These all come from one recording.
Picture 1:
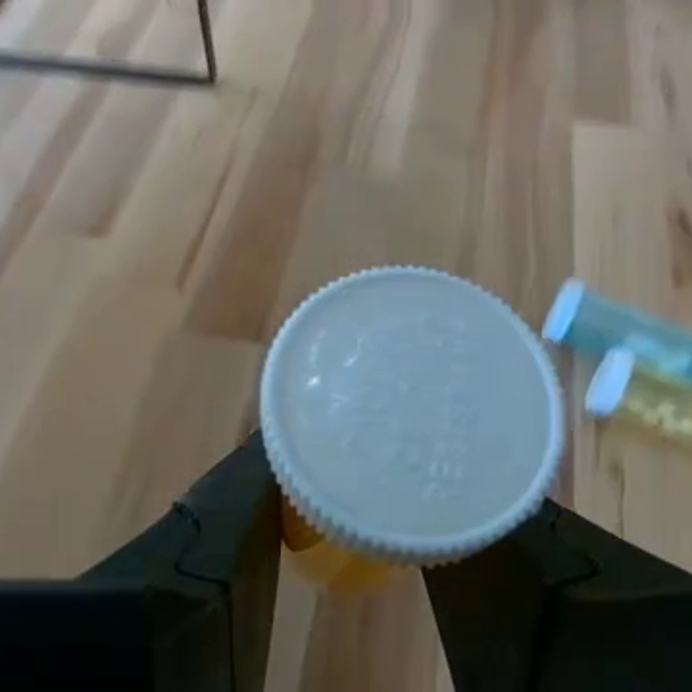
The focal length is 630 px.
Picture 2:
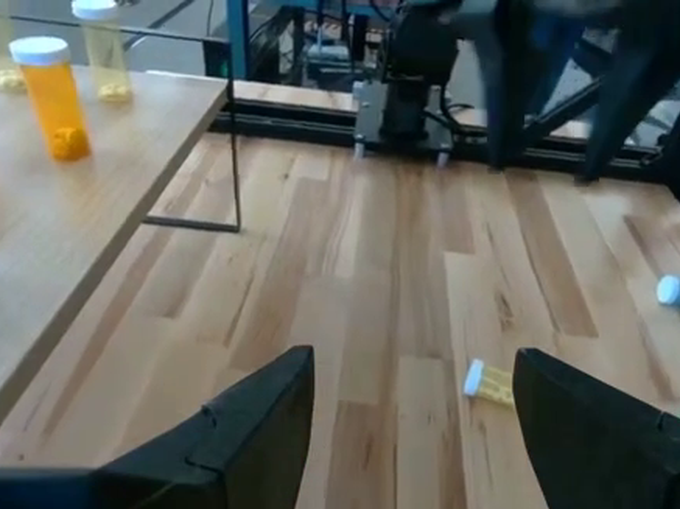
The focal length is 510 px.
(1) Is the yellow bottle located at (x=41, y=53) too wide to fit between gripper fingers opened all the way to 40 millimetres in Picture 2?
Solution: No
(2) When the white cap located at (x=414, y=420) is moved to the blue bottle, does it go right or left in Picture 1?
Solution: Right
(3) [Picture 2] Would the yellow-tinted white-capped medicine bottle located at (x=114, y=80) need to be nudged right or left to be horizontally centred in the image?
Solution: Right
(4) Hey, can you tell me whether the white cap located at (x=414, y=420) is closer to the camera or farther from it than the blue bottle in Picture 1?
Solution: Closer
